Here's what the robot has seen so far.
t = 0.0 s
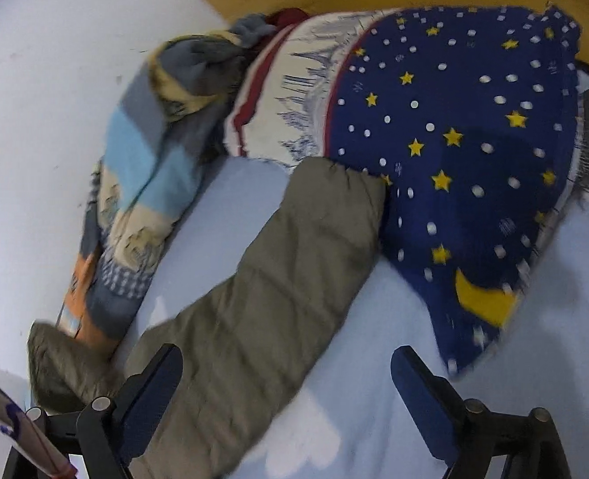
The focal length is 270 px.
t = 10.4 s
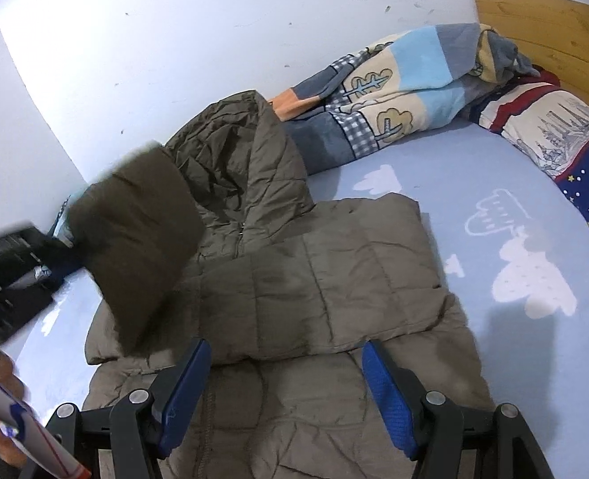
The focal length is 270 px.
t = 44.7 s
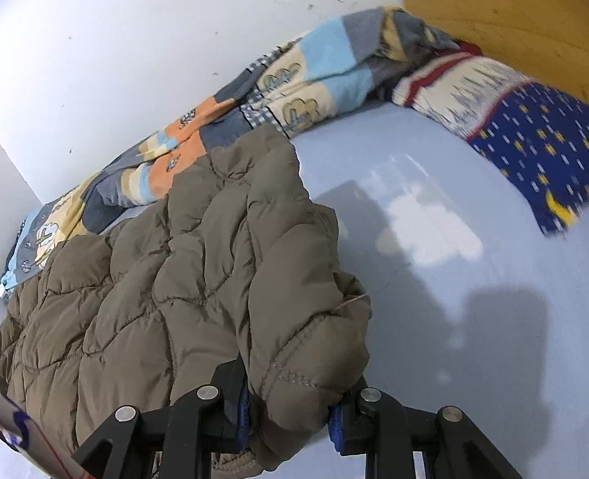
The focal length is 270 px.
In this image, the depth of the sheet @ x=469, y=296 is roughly 22.0 cm.
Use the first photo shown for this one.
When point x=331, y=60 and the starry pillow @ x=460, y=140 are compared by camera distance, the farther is point x=331, y=60.
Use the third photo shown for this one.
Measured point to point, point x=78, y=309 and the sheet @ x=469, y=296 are 35.5 cm apart.
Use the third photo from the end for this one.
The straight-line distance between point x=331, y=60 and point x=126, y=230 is 44.8 cm.
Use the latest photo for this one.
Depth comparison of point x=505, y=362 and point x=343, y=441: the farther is point x=505, y=362.
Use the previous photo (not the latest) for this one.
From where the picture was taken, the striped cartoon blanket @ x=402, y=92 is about 49.3 cm away.
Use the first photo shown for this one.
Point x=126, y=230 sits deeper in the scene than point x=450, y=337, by 28.5 cm.
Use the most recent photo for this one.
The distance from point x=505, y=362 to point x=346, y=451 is 20.0 cm.
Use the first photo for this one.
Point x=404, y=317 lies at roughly 20.1 cm from the camera.
